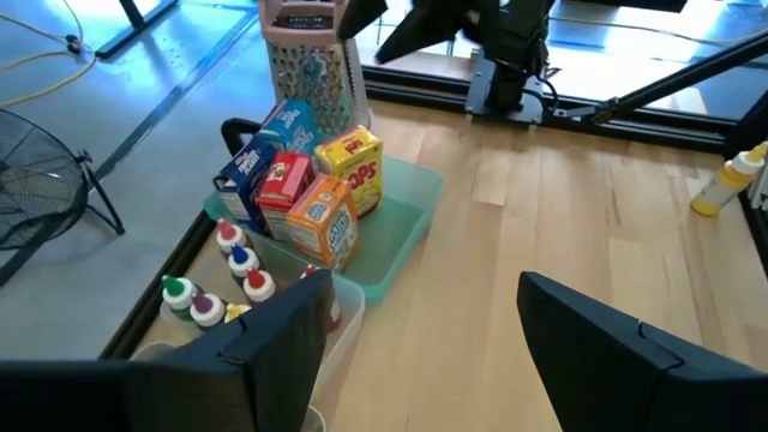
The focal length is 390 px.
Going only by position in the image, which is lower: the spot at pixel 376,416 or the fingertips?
In the image, the spot at pixel 376,416 appears lower than the fingertips.

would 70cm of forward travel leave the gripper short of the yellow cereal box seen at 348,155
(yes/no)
No.

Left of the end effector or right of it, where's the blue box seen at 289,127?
From what I can see, left.

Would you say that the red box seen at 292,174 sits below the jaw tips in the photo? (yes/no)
No.

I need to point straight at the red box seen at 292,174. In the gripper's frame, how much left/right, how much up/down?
It's 11.5cm left and 4.3cm down.

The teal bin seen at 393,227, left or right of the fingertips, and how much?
Roughly 0.4cm left for the teal bin.

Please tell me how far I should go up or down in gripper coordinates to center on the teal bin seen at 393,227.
The gripper should go 13.6cm down.

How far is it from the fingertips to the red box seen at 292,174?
Approximately 34.1cm.

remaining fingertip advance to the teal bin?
It's 40.2cm.

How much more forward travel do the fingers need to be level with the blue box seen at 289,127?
Looks like 38.5cm.

